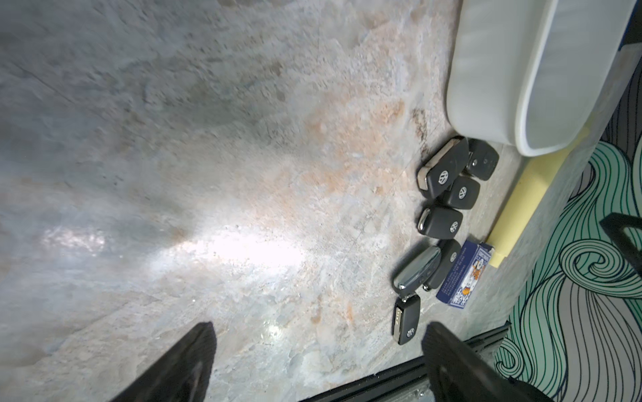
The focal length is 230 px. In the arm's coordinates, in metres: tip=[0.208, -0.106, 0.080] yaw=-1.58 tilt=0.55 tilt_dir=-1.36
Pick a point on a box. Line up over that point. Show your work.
Box: at (458, 286)
Where the gripper would land: (263, 249)
Error right in the picture ~ 0.260 m
Error up in the picture ~ -0.130 m
Picture right, in the arm's axes = (cos(yaw), sin(yaw)) = (cos(-1.58), sin(-1.58)) = (-0.009, -1.000)
Picture up, in the arm's axes = (-sin(yaw), cos(yaw)) = (1.000, -0.009)
Move = error right * picture right + error up * picture up = 0.260 * (-0.009, -1.000) + (-0.130) * (1.000, -0.009) = (-0.132, -0.259) m
Target = tip + move = (0.208, -0.106) + (-0.132, -0.259) = (0.076, -0.365) m
Distance to move = sqrt((-0.132)**2 + (-0.259)**2) = 0.291 m
Lined up already (within 0.02 m)? 0.291 >= 0.02, so no
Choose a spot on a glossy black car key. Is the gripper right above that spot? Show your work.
Glossy black car key: at (406, 309)
Where the gripper would land: (263, 249)
Error right in the picture ~ 0.157 m
Error up in the picture ~ -0.118 m
Picture right, in the arm's axes = (cos(yaw), sin(yaw)) = (cos(-1.58), sin(-1.58)) = (-0.009, -1.000)
Picture up, in the arm's axes = (-sin(yaw), cos(yaw)) = (1.000, -0.009)
Move = error right * picture right + error up * picture up = 0.157 * (-0.009, -1.000) + (-0.118) * (1.000, -0.009) = (-0.119, -0.156) m
Target = tip + move = (0.208, -0.106) + (-0.119, -0.156) = (0.089, -0.262) m
Distance to move = sqrt((-0.119)**2 + (-0.156)**2) = 0.196 m
Lined up (within 0.02 m)? 0.196 >= 0.02, so no
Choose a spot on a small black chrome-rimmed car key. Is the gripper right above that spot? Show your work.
Small black chrome-rimmed car key: at (460, 196)
Where the gripper would land: (263, 249)
Error right in the picture ~ 0.209 m
Error up in the picture ~ 0.004 m
Picture right, in the arm's axes = (cos(yaw), sin(yaw)) = (cos(-1.58), sin(-1.58)) = (-0.009, -1.000)
Picture up, in the arm's axes = (-sin(yaw), cos(yaw)) = (1.000, -0.009)
Move = error right * picture right + error up * picture up = 0.209 * (-0.009, -1.000) + 0.004 * (1.000, -0.009) = (0.002, -0.209) m
Target = tip + move = (0.208, -0.106) + (0.002, -0.209) = (0.210, -0.315) m
Distance to move = sqrt(0.002**2 + (-0.209)**2) = 0.209 m
Lined up (within 0.02 m)? 0.209 >= 0.02, so no
